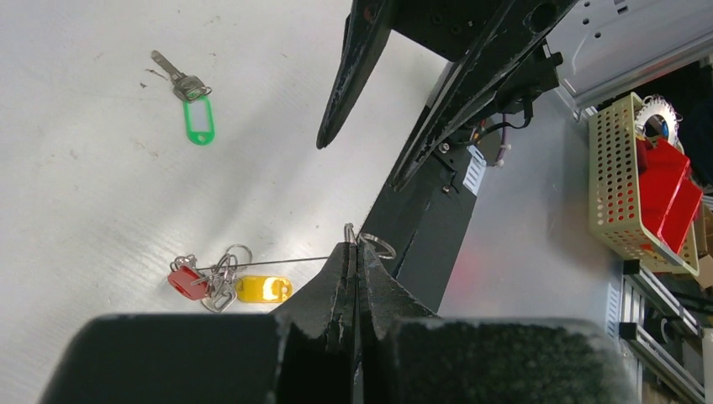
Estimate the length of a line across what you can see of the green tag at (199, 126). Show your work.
True span: about 4.1 cm
Edges: (195, 100), (202, 145)
Apparent span = sqrt((202 - 195)^2 + (145 - 100)^2) = 46 px
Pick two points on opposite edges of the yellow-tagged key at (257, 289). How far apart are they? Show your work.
True span: about 4.6 cm
Edges: (235, 289), (292, 289)
Apparent span = 292 - 235 = 57 px
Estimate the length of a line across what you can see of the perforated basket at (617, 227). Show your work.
True span: about 31.2 cm
Edges: (595, 115), (659, 272)
Apparent span = sqrt((659 - 595)^2 + (272 - 115)^2) = 170 px
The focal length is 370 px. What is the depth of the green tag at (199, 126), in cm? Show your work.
Distance = focal length * true span / apparent span = 370 * 4.1 / 46 = 33.0 cm
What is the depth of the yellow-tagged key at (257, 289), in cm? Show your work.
Distance = focal length * true span / apparent span = 370 * 4.6 / 57 = 29.9 cm
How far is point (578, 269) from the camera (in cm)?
58.4
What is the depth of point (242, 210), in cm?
31.6
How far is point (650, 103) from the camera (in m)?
0.685
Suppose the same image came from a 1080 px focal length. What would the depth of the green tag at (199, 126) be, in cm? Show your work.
Distance = focal length * true span / apparent span = 1080 * 4.1 / 46 = 96.3 cm
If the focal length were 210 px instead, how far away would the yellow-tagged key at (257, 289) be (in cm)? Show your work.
Distance = focal length * true span / apparent span = 210 * 4.6 / 57 = 16.9 cm
